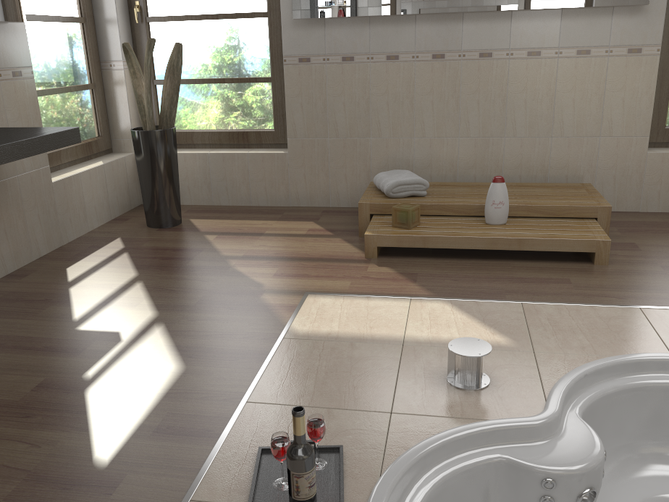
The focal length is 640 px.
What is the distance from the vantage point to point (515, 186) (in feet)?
13.8

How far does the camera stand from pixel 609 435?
2.35m

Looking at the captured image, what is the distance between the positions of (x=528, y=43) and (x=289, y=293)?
7.77 feet

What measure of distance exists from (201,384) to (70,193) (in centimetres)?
229

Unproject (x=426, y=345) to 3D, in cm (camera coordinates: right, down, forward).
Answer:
(36, 38, 254)

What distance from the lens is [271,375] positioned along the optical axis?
7.68ft

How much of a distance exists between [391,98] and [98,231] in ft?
7.12

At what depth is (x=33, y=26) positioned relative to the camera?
396 centimetres

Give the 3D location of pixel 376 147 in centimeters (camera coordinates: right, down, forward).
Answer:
(29, -73, 453)

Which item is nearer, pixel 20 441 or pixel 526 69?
pixel 20 441

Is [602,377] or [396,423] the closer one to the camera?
[396,423]

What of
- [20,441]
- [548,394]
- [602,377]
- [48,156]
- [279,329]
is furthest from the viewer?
[48,156]

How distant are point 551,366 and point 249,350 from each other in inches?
45.1

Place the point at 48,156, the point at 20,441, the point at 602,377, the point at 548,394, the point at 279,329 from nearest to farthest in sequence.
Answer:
the point at 20,441, the point at 548,394, the point at 602,377, the point at 279,329, the point at 48,156

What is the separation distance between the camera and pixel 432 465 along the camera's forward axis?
1.88 meters

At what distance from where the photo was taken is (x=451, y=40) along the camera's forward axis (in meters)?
4.23

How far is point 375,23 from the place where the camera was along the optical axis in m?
4.29

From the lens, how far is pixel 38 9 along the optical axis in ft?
13.1

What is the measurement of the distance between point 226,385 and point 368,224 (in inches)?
73.9

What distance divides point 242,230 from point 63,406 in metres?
2.15

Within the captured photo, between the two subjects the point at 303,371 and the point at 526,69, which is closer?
the point at 303,371

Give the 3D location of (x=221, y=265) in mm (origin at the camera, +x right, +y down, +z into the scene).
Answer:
(-626, 80, 3536)

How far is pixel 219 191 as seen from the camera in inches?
191
